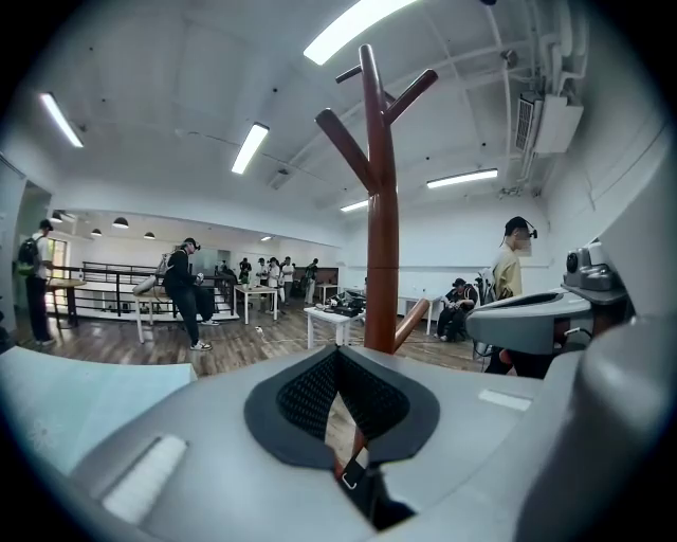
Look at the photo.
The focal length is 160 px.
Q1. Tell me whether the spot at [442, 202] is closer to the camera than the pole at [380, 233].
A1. no

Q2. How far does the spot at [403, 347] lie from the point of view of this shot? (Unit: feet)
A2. about 7.8 ft

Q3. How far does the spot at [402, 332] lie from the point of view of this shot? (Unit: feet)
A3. about 0.5 ft

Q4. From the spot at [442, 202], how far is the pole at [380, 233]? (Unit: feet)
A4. about 15.0 ft

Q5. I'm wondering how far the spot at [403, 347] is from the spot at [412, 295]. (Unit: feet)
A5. about 6.2 ft

